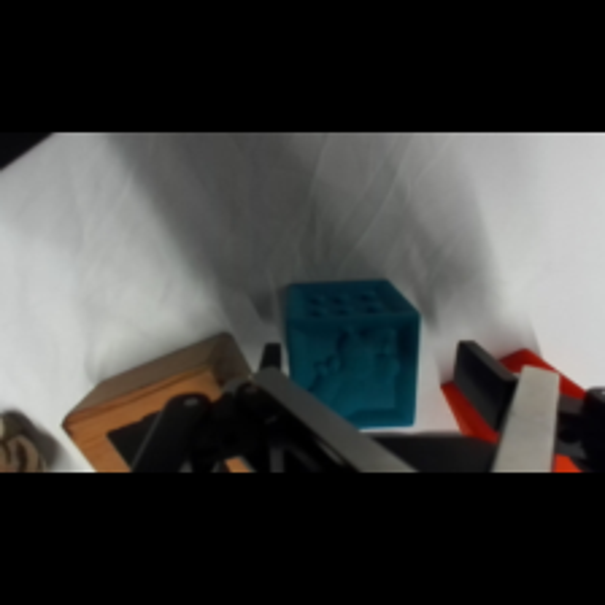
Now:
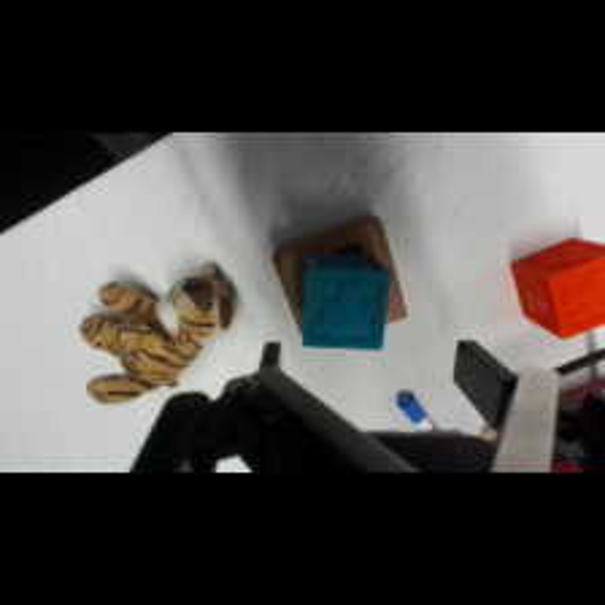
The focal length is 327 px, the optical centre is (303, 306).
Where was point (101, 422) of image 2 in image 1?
out of view
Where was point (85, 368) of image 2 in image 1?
out of view
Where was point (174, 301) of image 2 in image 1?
out of view
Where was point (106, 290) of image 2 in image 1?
out of view
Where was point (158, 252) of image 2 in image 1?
out of view
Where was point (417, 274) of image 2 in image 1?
hidden
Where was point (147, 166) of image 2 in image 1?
out of view
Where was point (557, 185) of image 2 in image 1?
[504, 277]
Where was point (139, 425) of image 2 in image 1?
out of view
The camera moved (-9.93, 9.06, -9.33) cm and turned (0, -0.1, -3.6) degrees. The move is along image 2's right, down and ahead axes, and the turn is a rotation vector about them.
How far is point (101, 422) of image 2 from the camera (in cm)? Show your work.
Match in image 1: out of view, so can't triangulate
Estimated depth ≈ 35.3 cm
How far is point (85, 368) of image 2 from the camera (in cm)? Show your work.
Match in image 1: out of view, so can't triangulate
Estimated depth ≈ 33.1 cm
